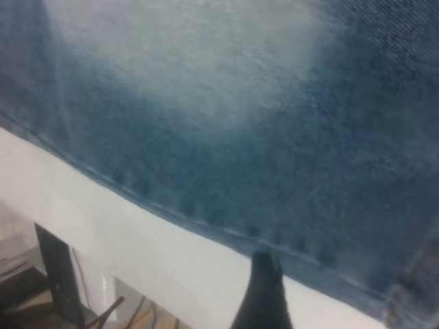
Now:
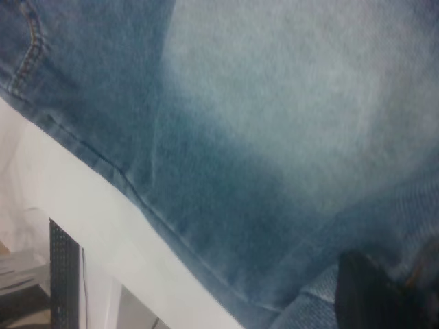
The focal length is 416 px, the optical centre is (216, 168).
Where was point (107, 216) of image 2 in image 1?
[34, 179]
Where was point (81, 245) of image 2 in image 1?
[22, 215]
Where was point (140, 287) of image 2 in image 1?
[80, 244]
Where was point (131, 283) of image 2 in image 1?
[72, 242]
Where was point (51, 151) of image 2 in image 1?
out of view
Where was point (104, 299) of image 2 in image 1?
[97, 269]
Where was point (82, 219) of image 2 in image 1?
[15, 188]
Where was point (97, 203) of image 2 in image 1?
[22, 168]
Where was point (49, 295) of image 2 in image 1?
[45, 275]
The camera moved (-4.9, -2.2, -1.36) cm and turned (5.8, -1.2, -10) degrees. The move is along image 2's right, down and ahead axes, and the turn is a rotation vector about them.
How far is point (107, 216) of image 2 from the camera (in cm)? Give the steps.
Same point in image 1: (34, 179)
Lens distortion: small
Without the rotation = (34, 179) rotated by (-5.8, 1.2, 10) degrees = (41, 190)
Parallax in x = 41 - 107 = -66 px
Pixels from centre = 41 - 216 = -175 px
Depth = (focal length * move right - pixels from centre * move ahead) / parallax = (416 * (-4.9) - (-175) * (-1.36)) / (-66) = (-2038.4 - 238) / (-66) = -2276.4 / (-66) = 34.5 cm
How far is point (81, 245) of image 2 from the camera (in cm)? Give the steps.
Same point in image 1: (22, 215)
Lens distortion: small
Without the rotation = (22, 215) rotated by (-5.8, 1.2, 10) degrees = (21, 223)
Parallax in x = 21 - 81 = -60 px
Pixels from centre = 21 - 216 = -195 px
Depth = (focal length * move right - pixels from centre * move ahead) / parallax = (416 * (-4.9) - (-195) * (-1.36)) / (-60) = (-2038.4 - 265.2) / (-60) = -2303.6 / (-60) = 38.4 cm
